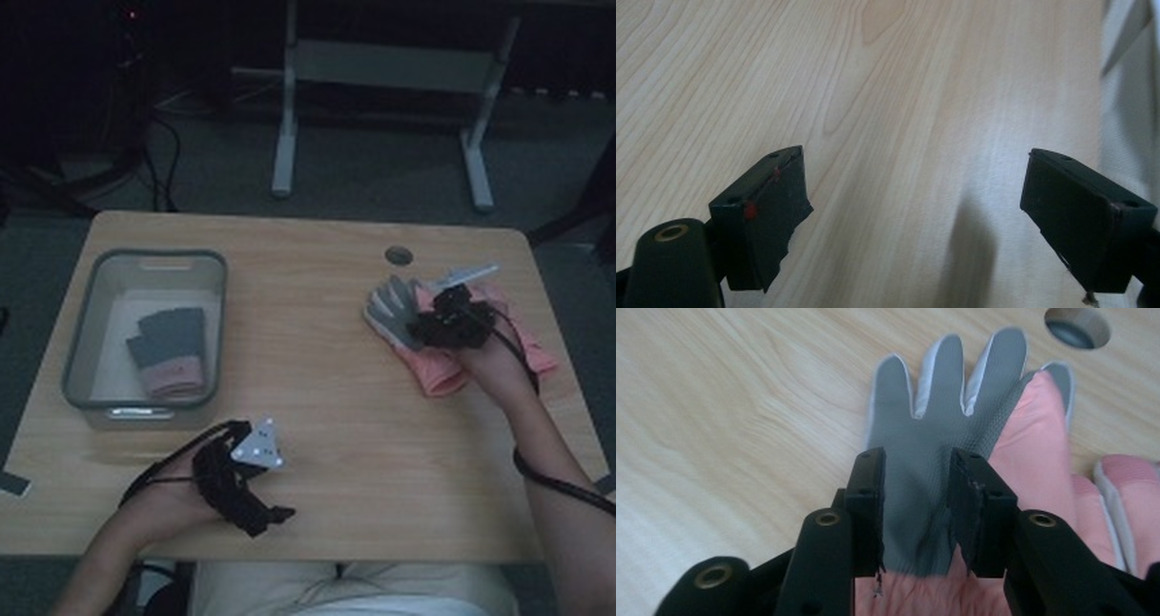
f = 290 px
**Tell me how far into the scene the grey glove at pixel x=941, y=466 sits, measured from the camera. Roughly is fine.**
around 118 mm

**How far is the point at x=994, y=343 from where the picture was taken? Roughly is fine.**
around 166 mm

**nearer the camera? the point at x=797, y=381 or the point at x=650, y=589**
the point at x=650, y=589

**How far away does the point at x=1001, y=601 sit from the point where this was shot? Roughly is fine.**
around 84 mm

